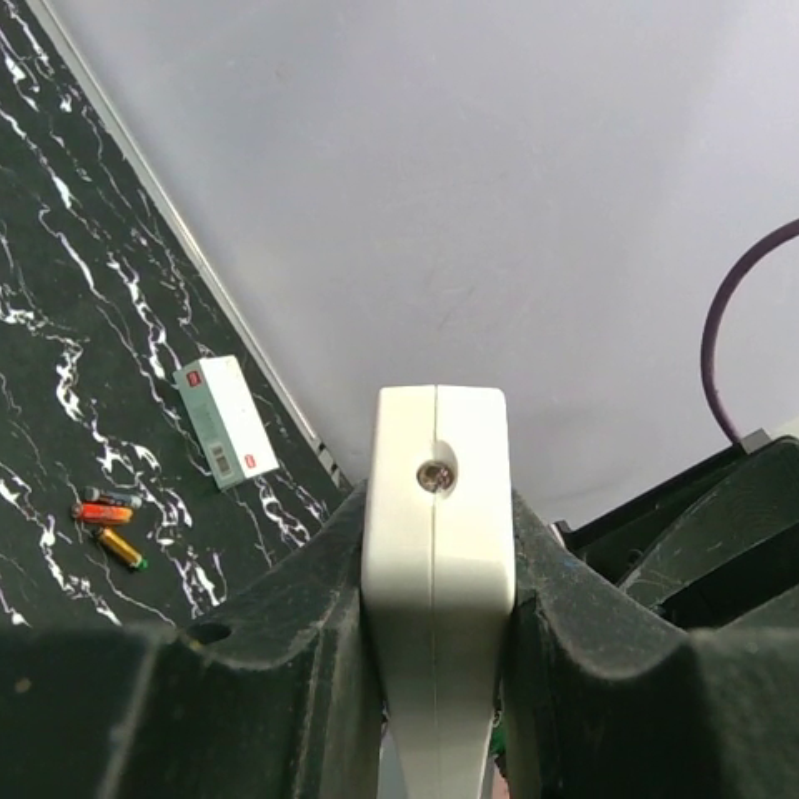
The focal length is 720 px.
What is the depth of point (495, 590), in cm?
9.0
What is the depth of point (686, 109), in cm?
65.4
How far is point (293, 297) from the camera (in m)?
0.804
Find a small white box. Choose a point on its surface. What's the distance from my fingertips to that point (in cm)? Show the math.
Where the fingertips would meet: at (441, 492), depth ≈ 14.9 cm
Small white box: at (218, 400), depth ≈ 62.7 cm
Ahead = object depth − fingertip depth = 62.7 − 14.9 = 47.8 cm
Right of the fingertips ≈ -20.2 cm
Down from the fingertips ≈ -2.3 cm
Straight-line distance = √(ahead² + right² + down²) = √(47.8² + (-20.2)² + (-2.3)²) = 51.9 cm
